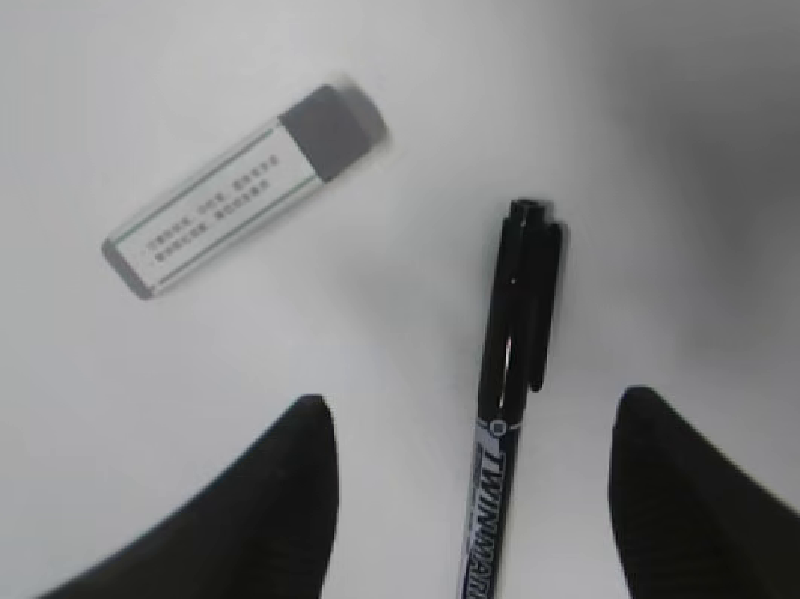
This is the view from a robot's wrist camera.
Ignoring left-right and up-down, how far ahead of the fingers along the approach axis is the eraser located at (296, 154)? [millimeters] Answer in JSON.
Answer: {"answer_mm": 47}
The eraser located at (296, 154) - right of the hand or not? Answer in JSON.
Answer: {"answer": false}
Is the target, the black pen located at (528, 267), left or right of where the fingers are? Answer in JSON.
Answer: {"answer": "right"}
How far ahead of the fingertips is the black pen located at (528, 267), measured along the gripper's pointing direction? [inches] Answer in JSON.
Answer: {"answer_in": 1.7}
